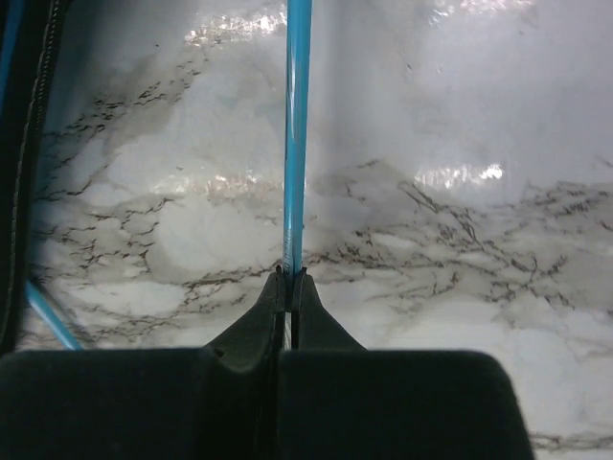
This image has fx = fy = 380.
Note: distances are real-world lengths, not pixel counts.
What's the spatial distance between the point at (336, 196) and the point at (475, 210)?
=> 5.7 cm
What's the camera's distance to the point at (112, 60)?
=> 14.9 cm
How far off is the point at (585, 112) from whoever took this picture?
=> 12.9 cm
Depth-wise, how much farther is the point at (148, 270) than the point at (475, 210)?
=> 4.9 cm
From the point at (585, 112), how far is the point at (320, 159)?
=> 9.5 cm
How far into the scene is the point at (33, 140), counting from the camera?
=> 16.1 cm
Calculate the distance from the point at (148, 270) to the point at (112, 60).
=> 10.4 cm
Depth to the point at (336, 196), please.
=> 16.1 cm
